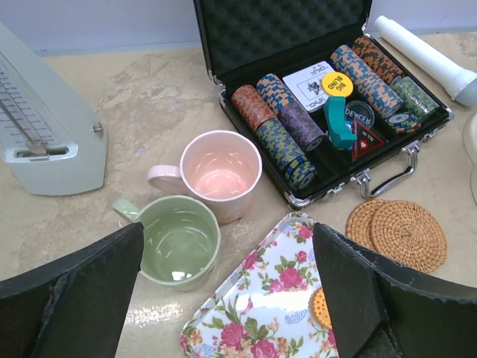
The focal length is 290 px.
Query: Tell me whether the smooth green cup located at (181,227) is left or right of the white metronome located at (54,138) in the image.
Result: right
Query: So if the arm pushes the gripper 4 cm forward, do the fingertips end up past the floral tray located at (256,317) or not? Write 1 for yes and 0 for no.
Result: 1
Query: To get the pink cup located at (218,171) to the smooth green cup located at (181,227), which way does it have to go in the frame: down or up?
Result: down
